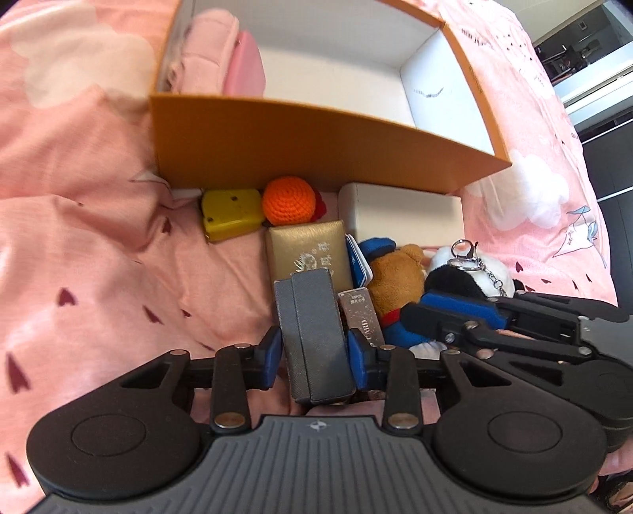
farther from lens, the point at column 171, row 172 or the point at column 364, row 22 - The point at column 364, row 22.
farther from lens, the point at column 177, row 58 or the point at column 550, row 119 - The point at column 550, row 119.
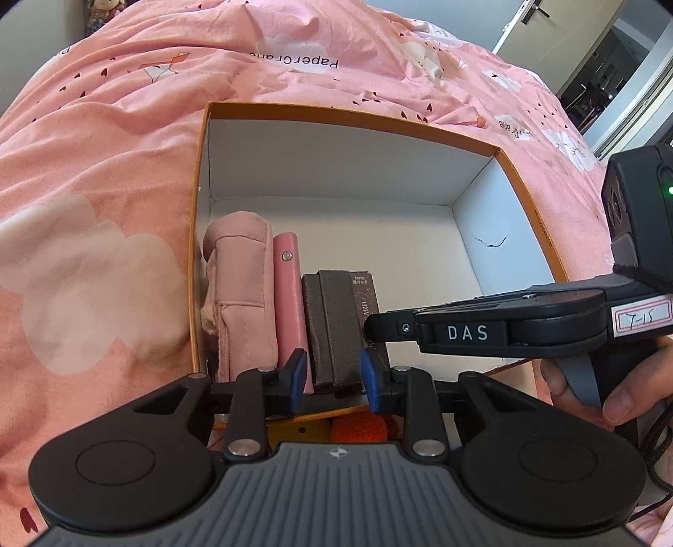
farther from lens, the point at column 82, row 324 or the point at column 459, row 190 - The point at column 459, row 190.
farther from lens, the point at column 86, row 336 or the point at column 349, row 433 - The point at column 349, row 433.
